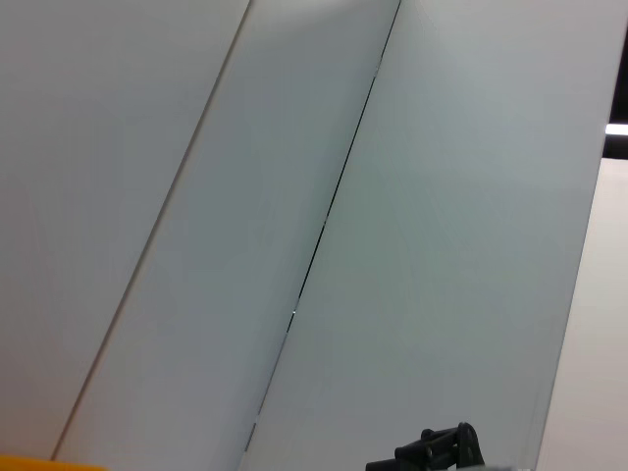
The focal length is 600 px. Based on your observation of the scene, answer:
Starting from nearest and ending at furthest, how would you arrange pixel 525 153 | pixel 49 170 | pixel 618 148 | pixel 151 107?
1. pixel 49 170
2. pixel 151 107
3. pixel 525 153
4. pixel 618 148

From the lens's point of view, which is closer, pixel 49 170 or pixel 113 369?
pixel 49 170

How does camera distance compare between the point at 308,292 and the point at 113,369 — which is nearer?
the point at 113,369

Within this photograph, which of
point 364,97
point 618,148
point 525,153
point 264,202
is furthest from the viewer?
point 618,148

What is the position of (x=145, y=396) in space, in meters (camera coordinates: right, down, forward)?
(-0.178, 0.176, 0.663)

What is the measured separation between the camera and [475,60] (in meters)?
1.035

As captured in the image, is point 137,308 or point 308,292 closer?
point 137,308

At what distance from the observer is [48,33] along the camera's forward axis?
1.553ft

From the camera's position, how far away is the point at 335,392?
89.7 centimetres

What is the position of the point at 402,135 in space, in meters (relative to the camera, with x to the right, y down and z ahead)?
(0.164, -0.175, 1.027)

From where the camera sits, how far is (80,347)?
1.842ft

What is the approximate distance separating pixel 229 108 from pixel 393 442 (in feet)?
1.664

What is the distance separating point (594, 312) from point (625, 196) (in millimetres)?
535

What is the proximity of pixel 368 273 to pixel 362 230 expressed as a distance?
0.252 ft

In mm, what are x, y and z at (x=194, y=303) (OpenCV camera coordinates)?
(-133, 79, 710)

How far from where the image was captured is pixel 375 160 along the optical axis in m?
1.026

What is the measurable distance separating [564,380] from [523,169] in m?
1.837

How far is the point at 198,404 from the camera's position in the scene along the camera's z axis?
765mm

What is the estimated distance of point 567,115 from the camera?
0.940m

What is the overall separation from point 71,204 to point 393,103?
2.229 feet

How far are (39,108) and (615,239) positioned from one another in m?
2.565

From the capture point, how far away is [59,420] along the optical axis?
1.826ft

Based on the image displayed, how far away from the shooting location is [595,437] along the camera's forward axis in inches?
92.68
